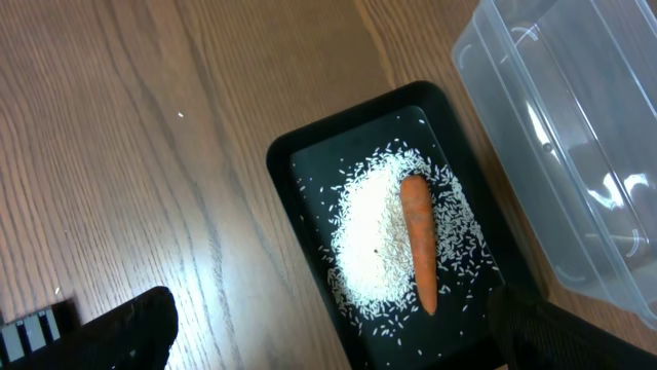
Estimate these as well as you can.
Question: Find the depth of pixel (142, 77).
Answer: 35.8 cm.

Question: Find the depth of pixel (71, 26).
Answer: 36.2 cm.

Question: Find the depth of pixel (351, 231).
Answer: 34.2 cm.

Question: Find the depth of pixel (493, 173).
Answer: 35.8 cm.

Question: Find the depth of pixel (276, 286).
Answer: 33.5 cm.

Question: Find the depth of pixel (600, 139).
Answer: 36.9 cm.

